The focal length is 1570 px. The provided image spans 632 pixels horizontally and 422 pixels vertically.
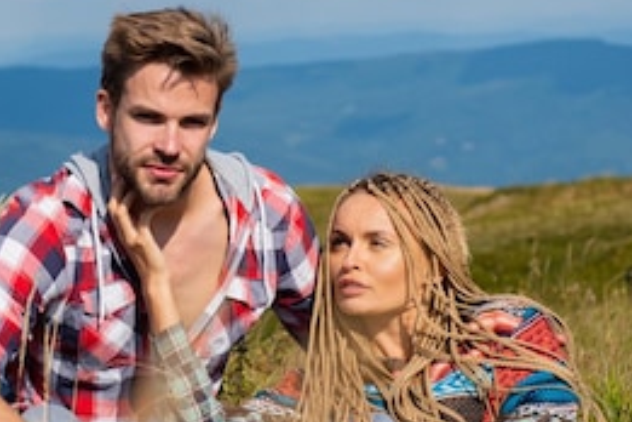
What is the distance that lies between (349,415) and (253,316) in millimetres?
847

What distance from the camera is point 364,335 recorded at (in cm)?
483

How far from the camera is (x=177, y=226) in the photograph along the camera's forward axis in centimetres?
516

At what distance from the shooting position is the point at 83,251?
4946 millimetres

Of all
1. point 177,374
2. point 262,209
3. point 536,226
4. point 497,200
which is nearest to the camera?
point 177,374

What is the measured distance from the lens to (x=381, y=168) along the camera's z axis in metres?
4.94

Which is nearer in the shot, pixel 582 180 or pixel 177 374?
pixel 177 374

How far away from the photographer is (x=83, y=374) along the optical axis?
504 centimetres

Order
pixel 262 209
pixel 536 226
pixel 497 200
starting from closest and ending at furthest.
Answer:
pixel 262 209 < pixel 536 226 < pixel 497 200

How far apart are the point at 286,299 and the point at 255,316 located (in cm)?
17

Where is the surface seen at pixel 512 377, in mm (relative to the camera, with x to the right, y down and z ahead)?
(558, 475, 4569)

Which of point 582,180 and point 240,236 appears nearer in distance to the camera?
point 240,236

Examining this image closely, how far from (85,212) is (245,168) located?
0.67 meters

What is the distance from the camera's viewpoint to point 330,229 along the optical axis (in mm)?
4851

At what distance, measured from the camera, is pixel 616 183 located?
38184mm

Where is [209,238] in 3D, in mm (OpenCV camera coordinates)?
(-354, 93, 5217)

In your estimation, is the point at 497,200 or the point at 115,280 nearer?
the point at 115,280

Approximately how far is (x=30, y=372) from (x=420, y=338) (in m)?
1.36

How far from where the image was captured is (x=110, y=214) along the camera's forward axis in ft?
16.2

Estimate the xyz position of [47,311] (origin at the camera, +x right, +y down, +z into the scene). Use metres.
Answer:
(-0.87, 0.33, 5.01)

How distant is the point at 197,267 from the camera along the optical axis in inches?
205

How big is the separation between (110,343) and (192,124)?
0.75m

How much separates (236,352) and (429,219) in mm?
1997
